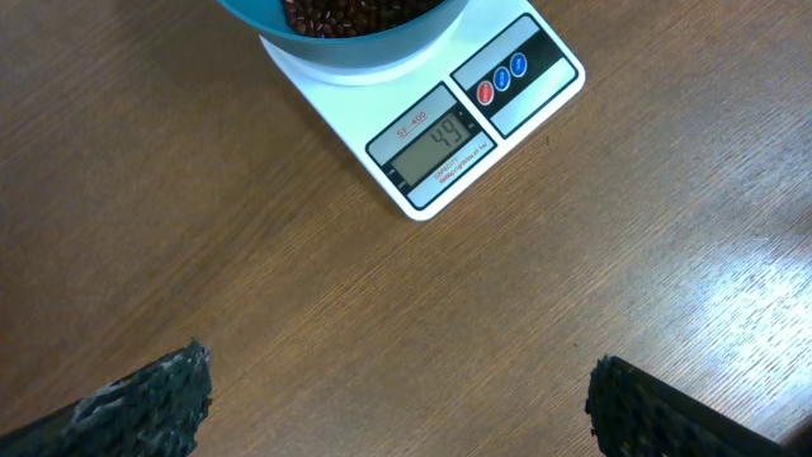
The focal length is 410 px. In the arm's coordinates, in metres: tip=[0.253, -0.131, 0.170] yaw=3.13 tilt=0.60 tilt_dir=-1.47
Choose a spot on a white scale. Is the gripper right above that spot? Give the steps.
White scale: pixel (429, 114)
Where the gripper would land: (425, 317)
Gap right in the image: about 0.003 m
Gap up in the image: about 0.130 m
Image right, in the arm's axes = (cos(yaw), sin(yaw)) = (cos(3.13), sin(3.13)) = (-1.000, 0.012)
Image up, in the arm's axes = (-sin(yaw), cos(yaw)) = (-0.012, -1.000)
Move = gap right * image right + gap up * image up = 0.003 * (-1.000, 0.012) + 0.130 * (-0.012, -1.000) = (-0.005, -0.130) m
Target = tip + move = (0.253, -0.131) + (-0.005, -0.130) = (0.248, -0.261) m
Length of the move = sqrt((-0.005)^2 + (-0.130)^2) = 0.130 m
Lined up (within 0.02 m)? 0.130 >= 0.02, so no
